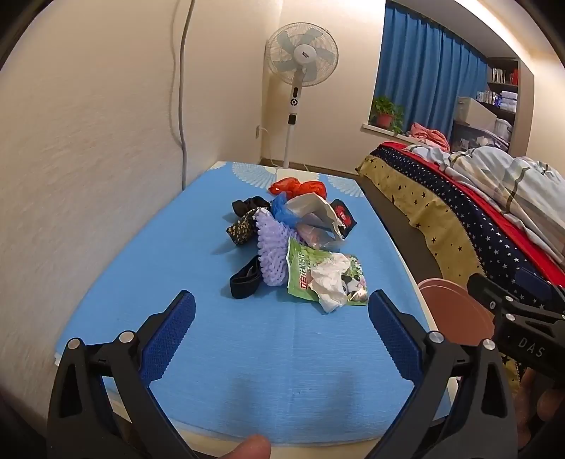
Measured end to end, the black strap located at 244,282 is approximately 5 cm.
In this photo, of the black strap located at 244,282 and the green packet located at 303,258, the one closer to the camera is the black strap.
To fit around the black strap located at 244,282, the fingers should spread 3 cm.
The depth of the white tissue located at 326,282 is 26 cm.
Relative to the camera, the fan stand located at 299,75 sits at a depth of 110 cm.
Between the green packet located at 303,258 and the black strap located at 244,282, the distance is 10 cm.
